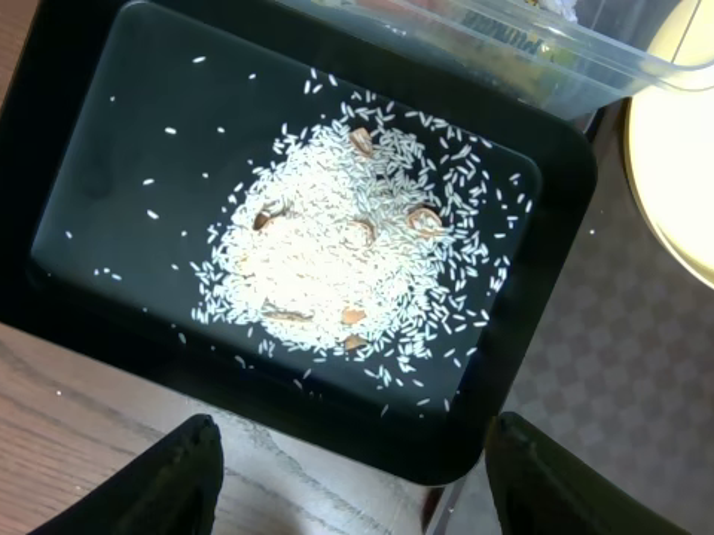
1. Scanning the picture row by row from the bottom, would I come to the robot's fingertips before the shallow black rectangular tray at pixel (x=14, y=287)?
Yes.
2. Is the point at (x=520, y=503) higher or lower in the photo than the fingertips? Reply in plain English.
The point at (x=520, y=503) is lower in the photo.
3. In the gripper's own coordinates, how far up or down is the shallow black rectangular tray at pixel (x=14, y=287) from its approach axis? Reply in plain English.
It's 1.9 in down in the gripper's frame.
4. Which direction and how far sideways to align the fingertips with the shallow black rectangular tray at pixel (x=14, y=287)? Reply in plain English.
I'd say 7.0 in to the left.
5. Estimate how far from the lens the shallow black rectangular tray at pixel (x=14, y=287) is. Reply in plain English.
That's 10.0 in.
